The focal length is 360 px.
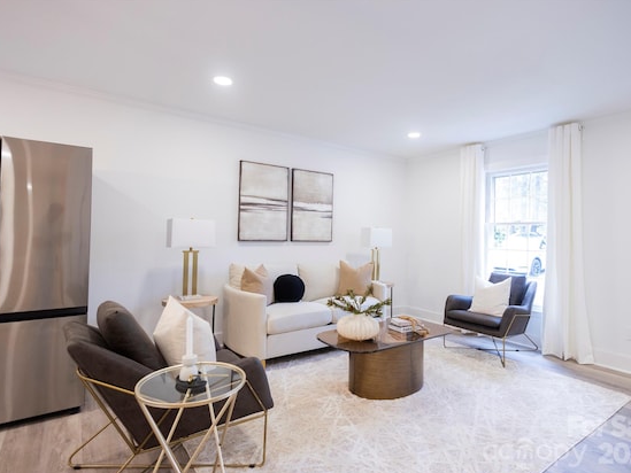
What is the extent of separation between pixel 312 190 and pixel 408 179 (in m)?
2.03

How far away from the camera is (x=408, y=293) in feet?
19.7

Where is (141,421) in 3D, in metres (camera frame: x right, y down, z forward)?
(-0.86, 0.92, 1.77)

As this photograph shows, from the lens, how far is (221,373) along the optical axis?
6.04ft

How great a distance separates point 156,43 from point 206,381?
2315mm

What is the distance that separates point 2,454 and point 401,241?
5311mm

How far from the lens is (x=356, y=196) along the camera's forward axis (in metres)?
5.47

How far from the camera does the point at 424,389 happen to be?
10.0 ft

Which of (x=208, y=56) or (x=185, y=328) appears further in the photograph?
(x=208, y=56)

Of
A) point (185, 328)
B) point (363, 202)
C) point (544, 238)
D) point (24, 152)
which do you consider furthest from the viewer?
point (363, 202)

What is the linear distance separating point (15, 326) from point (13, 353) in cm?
18

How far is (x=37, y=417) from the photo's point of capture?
2607mm

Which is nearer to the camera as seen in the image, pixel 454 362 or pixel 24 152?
pixel 24 152

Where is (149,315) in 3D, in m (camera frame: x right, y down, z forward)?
(-1.74, 0.83, 3.76)

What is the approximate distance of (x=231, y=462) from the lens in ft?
6.79

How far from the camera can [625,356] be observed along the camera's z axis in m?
3.65

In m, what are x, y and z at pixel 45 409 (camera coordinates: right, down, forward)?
(-1.93, 1.24, 2.57)

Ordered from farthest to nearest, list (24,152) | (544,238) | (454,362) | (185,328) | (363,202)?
(363,202) > (544,238) > (454,362) > (24,152) > (185,328)

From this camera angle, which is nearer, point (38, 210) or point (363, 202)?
point (38, 210)

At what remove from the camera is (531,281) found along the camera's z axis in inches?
157

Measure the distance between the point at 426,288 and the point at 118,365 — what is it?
191 inches

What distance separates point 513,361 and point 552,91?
2.75 m

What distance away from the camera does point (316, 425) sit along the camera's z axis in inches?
97.6
